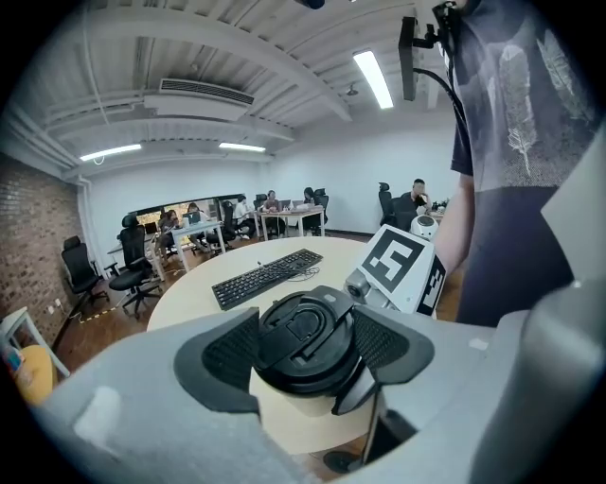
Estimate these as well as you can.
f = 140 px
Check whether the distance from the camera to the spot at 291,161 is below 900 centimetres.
Yes
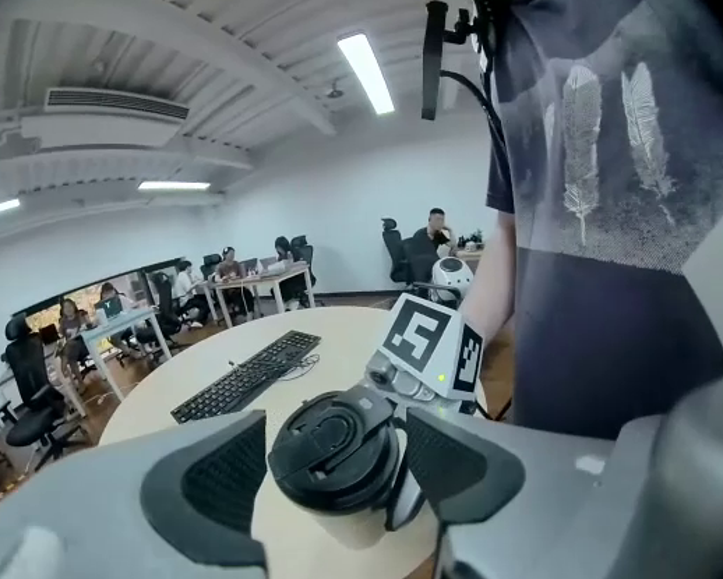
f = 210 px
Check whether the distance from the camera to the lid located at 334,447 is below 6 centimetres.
No
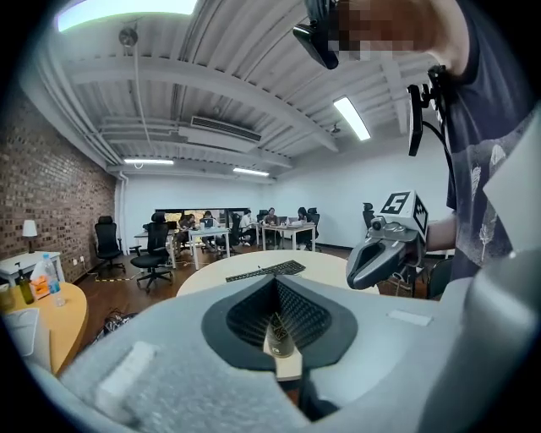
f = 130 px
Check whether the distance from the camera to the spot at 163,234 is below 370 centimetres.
Yes
